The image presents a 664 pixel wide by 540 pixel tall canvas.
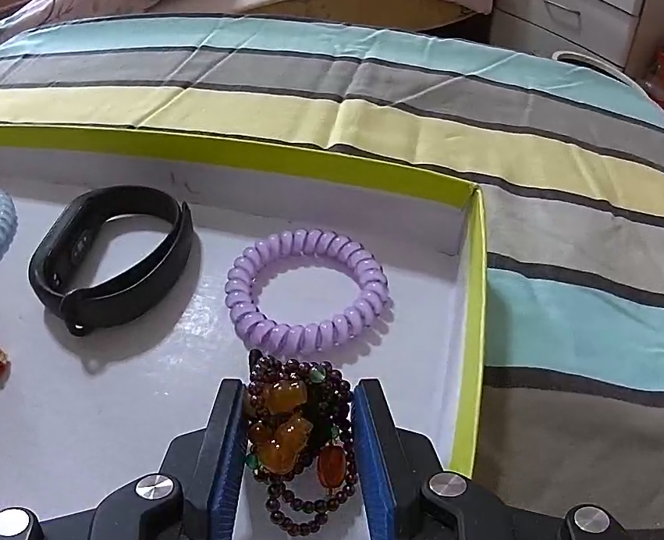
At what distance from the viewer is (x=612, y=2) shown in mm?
827

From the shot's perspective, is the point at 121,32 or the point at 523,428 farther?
the point at 121,32

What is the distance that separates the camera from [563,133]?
9.64 inches

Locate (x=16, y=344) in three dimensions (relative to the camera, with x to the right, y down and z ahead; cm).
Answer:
(-11.4, 2.7, 14.5)

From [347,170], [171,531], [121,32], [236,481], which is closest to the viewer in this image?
[171,531]

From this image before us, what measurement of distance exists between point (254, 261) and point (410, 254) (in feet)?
0.187

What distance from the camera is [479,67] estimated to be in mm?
289

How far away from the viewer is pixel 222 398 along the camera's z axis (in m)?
0.107

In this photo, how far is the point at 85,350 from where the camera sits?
0.480 feet

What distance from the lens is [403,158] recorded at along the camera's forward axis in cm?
22.4

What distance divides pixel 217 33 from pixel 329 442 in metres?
0.311

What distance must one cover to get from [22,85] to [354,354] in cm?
32.3

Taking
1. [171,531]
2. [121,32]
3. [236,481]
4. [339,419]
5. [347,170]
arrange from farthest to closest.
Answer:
[121,32], [347,170], [339,419], [236,481], [171,531]

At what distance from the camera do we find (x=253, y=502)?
11.9cm

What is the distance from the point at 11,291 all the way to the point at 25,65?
10.42 inches

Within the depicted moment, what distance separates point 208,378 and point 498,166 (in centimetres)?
16.6

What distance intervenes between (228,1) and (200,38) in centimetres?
52.3

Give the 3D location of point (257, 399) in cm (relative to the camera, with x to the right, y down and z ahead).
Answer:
(-1.8, 3.2, 11.5)

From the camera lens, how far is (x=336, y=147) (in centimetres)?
22.8

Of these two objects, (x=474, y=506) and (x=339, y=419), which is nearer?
(x=474, y=506)

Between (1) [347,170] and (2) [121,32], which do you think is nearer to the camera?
(1) [347,170]

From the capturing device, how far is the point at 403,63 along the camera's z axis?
287mm

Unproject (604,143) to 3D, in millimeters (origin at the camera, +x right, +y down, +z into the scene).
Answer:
(160, -73, 242)
